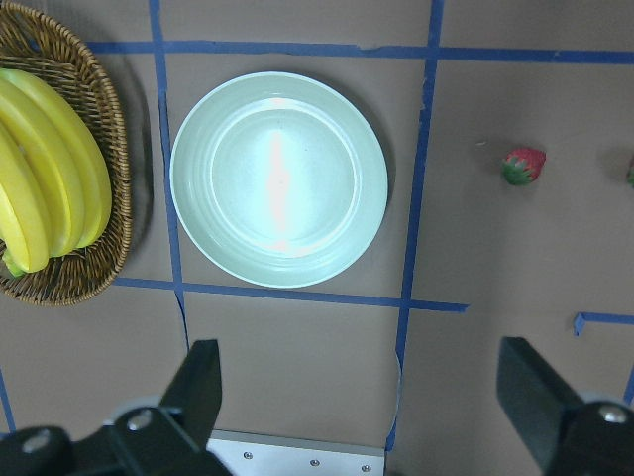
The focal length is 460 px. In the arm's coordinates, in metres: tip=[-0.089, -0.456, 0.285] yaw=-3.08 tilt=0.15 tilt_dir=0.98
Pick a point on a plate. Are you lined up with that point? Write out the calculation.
Plate: at (278, 174)
Where the gripper would land: (371, 182)
Error right in the image ≈ -0.086 m
Error up in the image ≈ 0.006 m
Image right, in the arm's axes = (cos(yaw), sin(yaw)) = (cos(-3.08), sin(-3.08)) = (-0.998, -0.062)
Image up, in the arm's axes = (-sin(yaw), cos(yaw)) = (0.062, -0.998)
Move = error right × image right + error up × image up = -0.086 × (-0.998, -0.062) + 0.006 × (0.062, -0.998) = (0.086, -0.001) m
Target = tip + move = (-0.089, -0.456) + (0.086, -0.001) = (-0.003, -0.457) m
Distance to move = √(0.086² + (-0.001)²) = 0.086 m
Lined up (within 0.02 m)? 0.086 ≥ 0.02, so no
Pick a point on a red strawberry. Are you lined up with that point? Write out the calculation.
Red strawberry: at (522, 164)
Where the gripper would land: (371, 182)
Error right in the image ≈ 0.124 m
Error up in the image ≈ 0.018 m
Image right, in the arm's axes = (cos(yaw), sin(yaw)) = (cos(-3.08), sin(-3.08)) = (-0.998, -0.062)
Image up, in the arm's axes = (-sin(yaw), cos(yaw)) = (0.062, -0.998)
Move = error right × image right + error up × image up = 0.124 × (-0.998, -0.062) + 0.018 × (0.062, -0.998) = (-0.123, -0.026) m
Target = tip + move = (-0.089, -0.456) + (-0.123, -0.026) = (-0.212, -0.482) m
Distance to move = √((-0.123)² + (-0.026)²) = 0.126 m
Lined up (within 0.02 m)? 0.126 ≥ 0.02, so no
